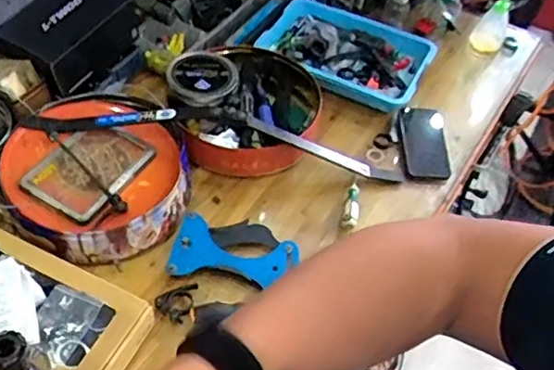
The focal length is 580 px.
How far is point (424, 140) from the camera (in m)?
1.10
